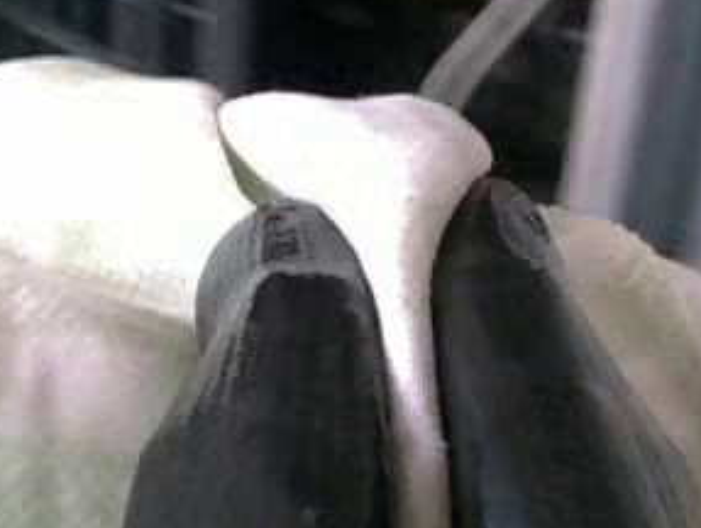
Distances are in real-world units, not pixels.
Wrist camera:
[request] Please determine how far apart the point at x=25, y=363 and the point at x=45, y=365 are. Reply in plain English.
[reply] The Euclidean distance from the point at x=25, y=363 to the point at x=45, y=365 measures 0.2 cm.
[request] quick check: the point at x=25, y=363 or the point at x=460, y=309 closer to cam? Reply in plain English.
[reply] Looking at the point at x=25, y=363 and the point at x=460, y=309, what sits nearer the lens is the point at x=460, y=309.
[request] Distance of the point at x=267, y=326 from camera < 5 cm? True or false?
[reply] False.
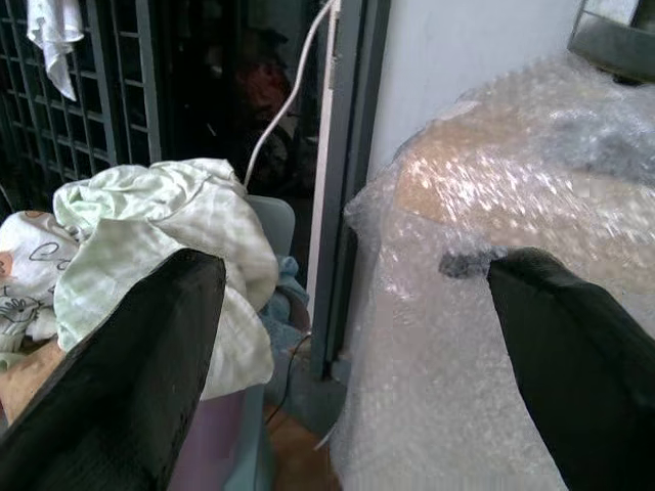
[request] Please determine how far apart the point at x=358, y=75 and the point at x=265, y=229 are. Reply in plain English.
[reply] The Euclidean distance from the point at x=358, y=75 to the point at x=265, y=229 measures 40.4 cm.
[request] quick check: the point at x=514, y=47 or the point at x=143, y=257 closer to cam? Reply in plain English.
[reply] Looking at the point at x=514, y=47 and the point at x=143, y=257, what sits nearer the lens is the point at x=143, y=257.
[request] Distance of the point at x=265, y=229 from camera < 100 cm? True or false?
[reply] True.
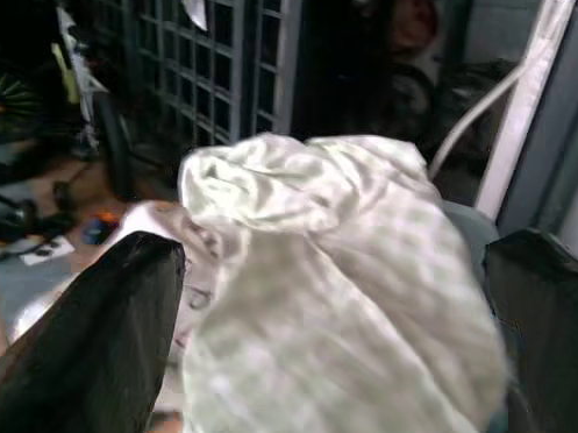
[request] Please determine how far apart the point at x=222, y=76 and the point at x=283, y=19 are. Reply in plain English.
[reply] The Euclidean distance from the point at x=222, y=76 to the point at x=283, y=19 measures 24.3 cm.
[request] quick check: the point at x=540, y=286 or the point at x=380, y=171 closer to cam? Reply in plain English.
[reply] Looking at the point at x=540, y=286 and the point at x=380, y=171, what sits nearer the lens is the point at x=540, y=286.
[request] Distance of the point at x=575, y=309 from camera < 5 cm? True or false?
[reply] False.
